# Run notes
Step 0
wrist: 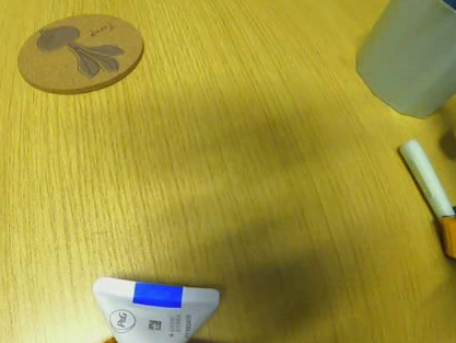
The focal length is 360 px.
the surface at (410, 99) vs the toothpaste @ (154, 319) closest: The toothpaste @ (154, 319)
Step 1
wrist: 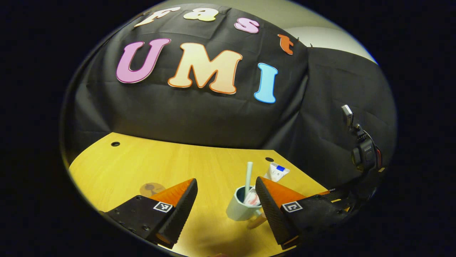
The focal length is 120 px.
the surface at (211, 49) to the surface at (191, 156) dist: 64 cm
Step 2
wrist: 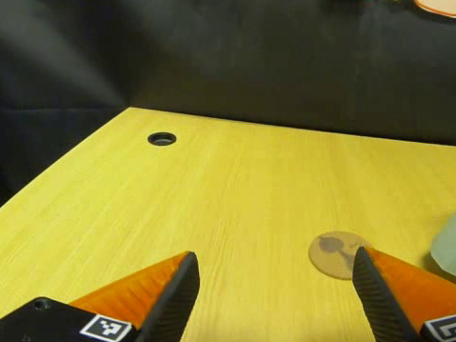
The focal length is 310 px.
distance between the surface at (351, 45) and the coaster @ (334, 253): 47 cm
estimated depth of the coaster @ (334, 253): 31 cm
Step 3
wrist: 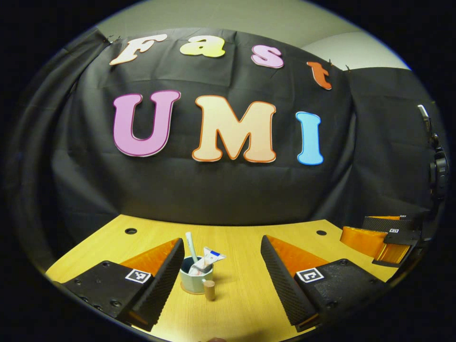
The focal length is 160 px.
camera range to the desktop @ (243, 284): 28 cm
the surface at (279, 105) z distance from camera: 64 cm
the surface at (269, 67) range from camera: 60 cm
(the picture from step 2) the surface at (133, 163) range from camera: 47 cm
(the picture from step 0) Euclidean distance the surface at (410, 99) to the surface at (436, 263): 12 cm
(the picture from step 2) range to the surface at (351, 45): 53 cm
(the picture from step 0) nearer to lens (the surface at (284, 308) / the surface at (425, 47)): The surface at (284, 308)
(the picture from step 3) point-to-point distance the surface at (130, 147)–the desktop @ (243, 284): 67 cm
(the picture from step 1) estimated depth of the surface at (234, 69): 56 cm
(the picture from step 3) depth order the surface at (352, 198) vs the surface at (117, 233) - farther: The surface at (352, 198)
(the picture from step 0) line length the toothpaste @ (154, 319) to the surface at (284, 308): 6 cm
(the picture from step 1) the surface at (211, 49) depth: 47 cm
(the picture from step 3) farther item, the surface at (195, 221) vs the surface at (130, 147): The surface at (195, 221)
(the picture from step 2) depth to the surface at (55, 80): 58 cm
